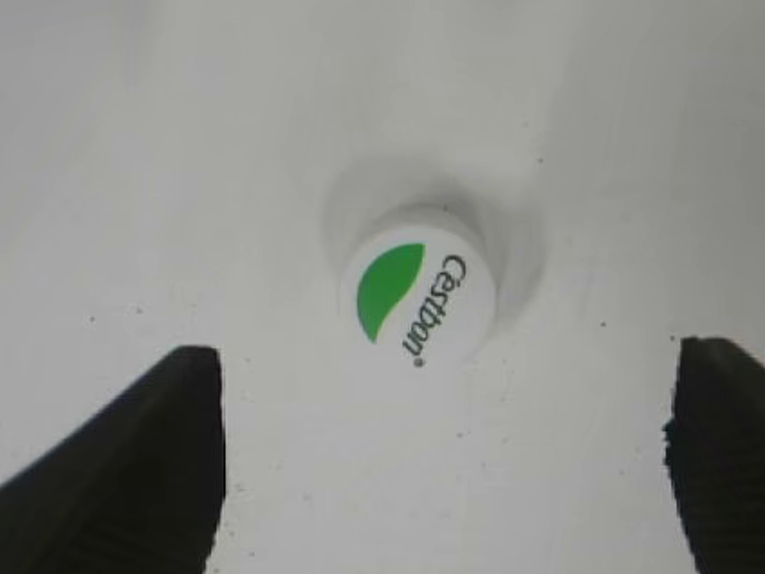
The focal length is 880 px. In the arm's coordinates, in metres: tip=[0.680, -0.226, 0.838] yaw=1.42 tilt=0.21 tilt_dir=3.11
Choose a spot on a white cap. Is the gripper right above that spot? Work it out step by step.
White cap: pixel (417, 289)
Spot straight below the gripper: (453, 314)
Error right in the image ≈ -0.007 m
Error up in the image ≈ 0.004 m
Image right, in the arm's axes = (cos(yaw), sin(yaw)) = (cos(1.42), sin(1.42)) = (0.150, 0.989)
Image up, in the arm's axes = (-sin(yaw), cos(yaw)) = (-0.989, 0.150)
Move = error right × image right + error up × image up = -0.007 × (0.150, 0.989) + 0.004 × (-0.989, 0.150) = (-0.005, -0.006) m
Goal = tip + move = (0.680, -0.226) + (-0.005, -0.006) = (0.675, -0.232) m
Length of the move = √((-0.005)² + (-0.006)²) = 0.008 m
Lined up (within 0.02 m)? 0.008 < 0.02, so yes
